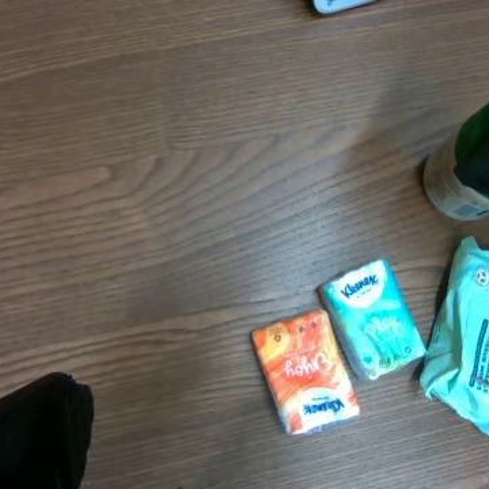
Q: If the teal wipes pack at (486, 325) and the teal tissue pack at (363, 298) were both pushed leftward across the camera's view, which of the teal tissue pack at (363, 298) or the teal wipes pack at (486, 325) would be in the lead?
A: The teal tissue pack
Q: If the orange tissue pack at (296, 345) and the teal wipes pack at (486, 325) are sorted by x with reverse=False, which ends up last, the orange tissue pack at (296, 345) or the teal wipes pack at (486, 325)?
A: The teal wipes pack
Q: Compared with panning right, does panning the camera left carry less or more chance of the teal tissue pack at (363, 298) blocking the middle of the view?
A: Less
